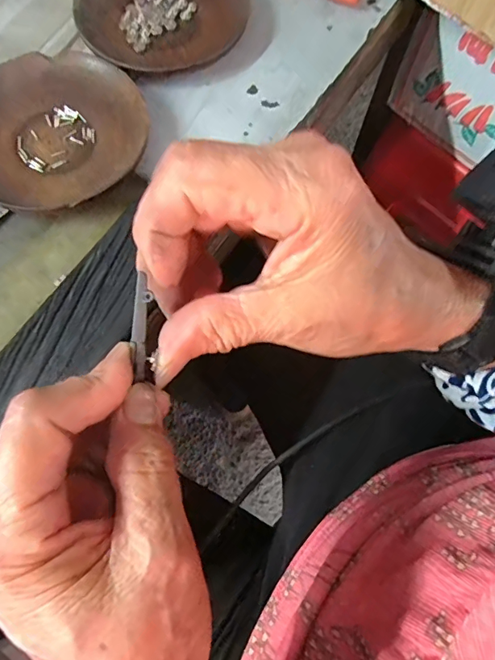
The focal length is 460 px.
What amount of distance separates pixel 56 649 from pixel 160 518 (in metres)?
0.04

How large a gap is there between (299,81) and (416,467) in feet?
0.88

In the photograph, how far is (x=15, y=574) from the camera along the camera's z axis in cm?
11.0

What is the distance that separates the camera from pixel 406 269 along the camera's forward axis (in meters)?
0.17

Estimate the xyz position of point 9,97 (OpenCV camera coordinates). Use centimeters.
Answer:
(-14.9, -14.4, 29.1)

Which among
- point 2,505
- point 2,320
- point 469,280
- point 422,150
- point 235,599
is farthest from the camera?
point 422,150

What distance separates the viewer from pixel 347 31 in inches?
13.32

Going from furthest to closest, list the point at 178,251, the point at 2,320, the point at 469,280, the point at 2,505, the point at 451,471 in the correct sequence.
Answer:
the point at 451,471, the point at 2,320, the point at 469,280, the point at 178,251, the point at 2,505

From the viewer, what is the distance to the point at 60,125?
0.29 metres

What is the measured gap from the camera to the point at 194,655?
13.0 cm

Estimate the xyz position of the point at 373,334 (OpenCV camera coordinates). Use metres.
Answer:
(0.045, 0.002, 0.169)

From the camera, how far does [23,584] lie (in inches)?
4.36

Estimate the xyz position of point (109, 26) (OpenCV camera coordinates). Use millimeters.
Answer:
(-94, -202, 323)

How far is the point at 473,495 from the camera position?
0.763 feet

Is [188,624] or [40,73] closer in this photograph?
[188,624]

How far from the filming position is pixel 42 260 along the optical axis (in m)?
0.26

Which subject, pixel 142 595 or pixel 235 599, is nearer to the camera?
pixel 142 595

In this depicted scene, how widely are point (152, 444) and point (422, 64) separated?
43.2cm

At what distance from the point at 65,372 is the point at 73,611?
0.450 feet

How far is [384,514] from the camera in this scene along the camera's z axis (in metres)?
0.27

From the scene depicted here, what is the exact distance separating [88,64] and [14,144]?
0.225ft

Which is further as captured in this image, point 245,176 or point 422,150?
point 422,150

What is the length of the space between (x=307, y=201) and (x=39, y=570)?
124mm
